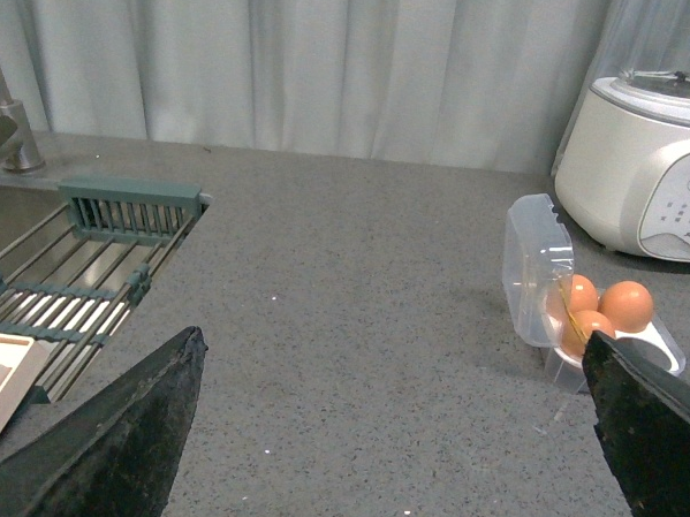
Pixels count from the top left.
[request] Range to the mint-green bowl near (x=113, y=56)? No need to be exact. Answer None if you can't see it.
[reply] None
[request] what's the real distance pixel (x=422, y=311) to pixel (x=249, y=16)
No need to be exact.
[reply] Approx. 20 inches.
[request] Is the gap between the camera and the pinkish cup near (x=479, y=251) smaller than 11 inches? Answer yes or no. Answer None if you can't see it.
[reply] None
